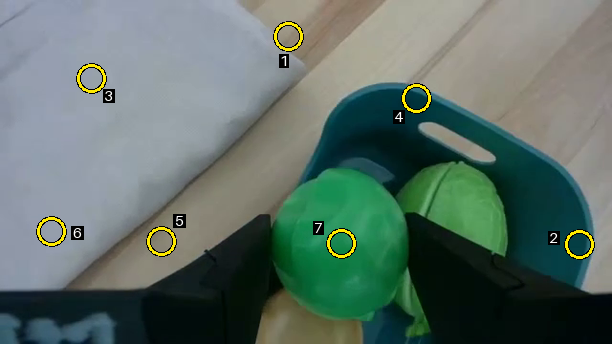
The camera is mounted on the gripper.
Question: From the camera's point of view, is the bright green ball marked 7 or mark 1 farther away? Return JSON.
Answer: {"answer": "mark 1"}

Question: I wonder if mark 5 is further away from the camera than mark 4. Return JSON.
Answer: {"answer": true}

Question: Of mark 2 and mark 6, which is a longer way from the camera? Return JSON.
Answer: {"answer": "mark 6"}

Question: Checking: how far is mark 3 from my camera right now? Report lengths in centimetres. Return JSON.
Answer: {"answer_cm": 13.6}

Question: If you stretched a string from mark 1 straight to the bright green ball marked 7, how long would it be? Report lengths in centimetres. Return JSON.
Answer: {"answer_cm": 12.6}

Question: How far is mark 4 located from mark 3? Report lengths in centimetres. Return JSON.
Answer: {"answer_cm": 13.9}

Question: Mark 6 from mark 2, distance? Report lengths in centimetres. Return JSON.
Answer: {"answer_cm": 20.0}

